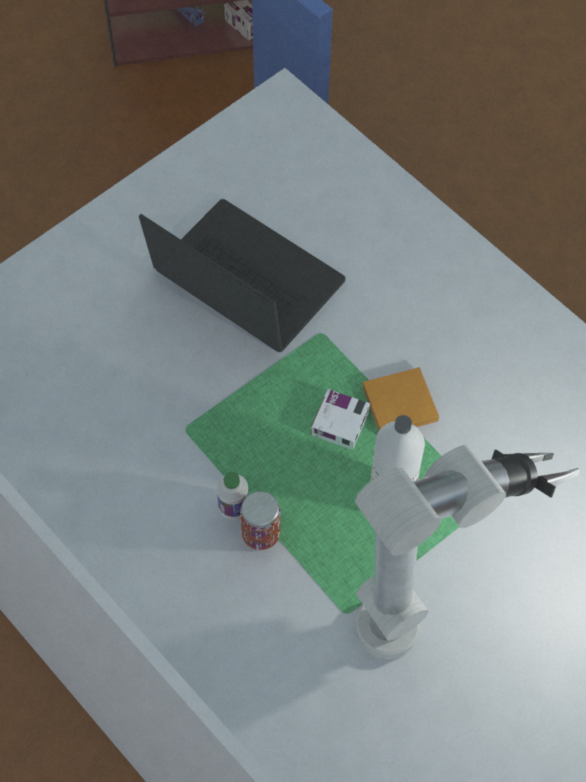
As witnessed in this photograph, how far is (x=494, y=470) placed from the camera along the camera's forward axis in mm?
2195

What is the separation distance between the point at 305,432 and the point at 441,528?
33.2 cm

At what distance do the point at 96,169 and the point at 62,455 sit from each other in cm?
161.3

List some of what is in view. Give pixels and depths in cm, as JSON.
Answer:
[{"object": "bottle", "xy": [231, 495], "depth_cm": 259.3}, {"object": "box", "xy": [339, 419], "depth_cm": 273.8}]

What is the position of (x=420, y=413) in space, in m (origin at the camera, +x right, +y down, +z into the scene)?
(0.253, 0.045, 2.762)

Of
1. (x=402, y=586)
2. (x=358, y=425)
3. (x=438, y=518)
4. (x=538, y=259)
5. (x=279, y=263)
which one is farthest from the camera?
(x=538, y=259)

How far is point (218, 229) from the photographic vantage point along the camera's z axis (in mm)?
2989

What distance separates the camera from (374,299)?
2.920m

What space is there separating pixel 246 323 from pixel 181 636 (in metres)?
0.662

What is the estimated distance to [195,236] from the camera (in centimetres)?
298.0

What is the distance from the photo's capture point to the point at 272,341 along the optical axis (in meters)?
2.827

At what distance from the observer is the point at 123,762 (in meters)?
3.298

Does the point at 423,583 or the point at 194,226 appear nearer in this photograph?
the point at 423,583

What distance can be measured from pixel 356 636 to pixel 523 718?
33.4 cm

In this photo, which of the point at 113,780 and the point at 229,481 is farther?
the point at 113,780

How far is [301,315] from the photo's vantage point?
113.61 inches

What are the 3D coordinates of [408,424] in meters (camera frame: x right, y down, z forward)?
(0.202, 0.059, 2.426)

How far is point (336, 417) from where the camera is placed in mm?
2740
